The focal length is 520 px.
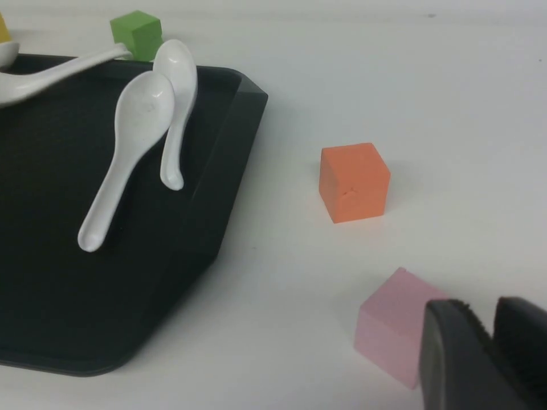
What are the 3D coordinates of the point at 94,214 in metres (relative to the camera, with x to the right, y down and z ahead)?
(-0.111, 0.006, 0.322)

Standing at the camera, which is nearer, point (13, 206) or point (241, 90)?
point (13, 206)

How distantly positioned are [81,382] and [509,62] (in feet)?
1.453

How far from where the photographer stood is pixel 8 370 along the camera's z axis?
0.870 feet

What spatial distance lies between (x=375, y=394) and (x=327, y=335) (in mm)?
39

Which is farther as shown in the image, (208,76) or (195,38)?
(195,38)

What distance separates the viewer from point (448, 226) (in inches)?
13.04

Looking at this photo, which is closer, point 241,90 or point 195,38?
point 241,90

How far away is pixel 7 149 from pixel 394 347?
1.040 feet

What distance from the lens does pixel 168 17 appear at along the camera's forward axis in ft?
1.910

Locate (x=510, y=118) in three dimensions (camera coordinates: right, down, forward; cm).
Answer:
(18.9, -6.9, 41.7)

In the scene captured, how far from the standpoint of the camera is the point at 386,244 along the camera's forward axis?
32.1cm

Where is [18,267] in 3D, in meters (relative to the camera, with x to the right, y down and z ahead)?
(-0.153, 0.038, 0.311)

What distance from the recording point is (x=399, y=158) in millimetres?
384

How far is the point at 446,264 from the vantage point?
30.8 centimetres

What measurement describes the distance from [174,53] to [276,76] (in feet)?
0.315

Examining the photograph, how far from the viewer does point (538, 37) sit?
0.517 meters

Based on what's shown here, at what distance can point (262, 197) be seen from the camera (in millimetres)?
357

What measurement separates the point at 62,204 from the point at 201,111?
0.465 feet

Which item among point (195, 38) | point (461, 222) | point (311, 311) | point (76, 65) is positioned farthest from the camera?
point (195, 38)

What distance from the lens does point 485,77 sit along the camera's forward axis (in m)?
0.464

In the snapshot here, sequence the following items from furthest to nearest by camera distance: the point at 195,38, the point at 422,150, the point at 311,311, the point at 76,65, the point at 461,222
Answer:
the point at 195,38 > the point at 76,65 > the point at 422,150 > the point at 461,222 > the point at 311,311

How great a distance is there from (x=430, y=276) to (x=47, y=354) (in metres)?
0.214
